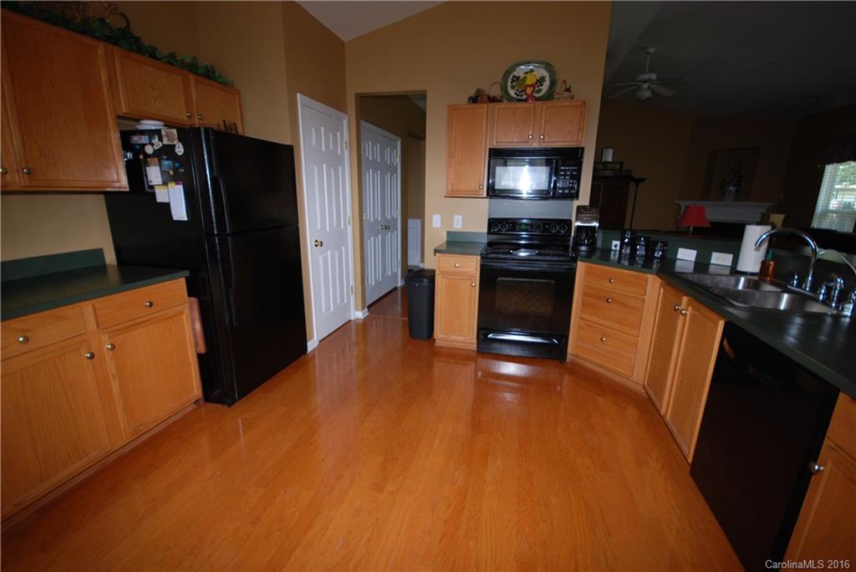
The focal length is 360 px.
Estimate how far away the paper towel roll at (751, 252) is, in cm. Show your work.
Opposite edges: (759, 225), (747, 274)
Actual size ≈ 30.9 cm
Apparent size = √((759 − 747)² + (274 − 225)²) = 50 px
Distance from the camera = focal length × actual size / apparent size = 360 × 30.9 / 50 = 222.5 cm
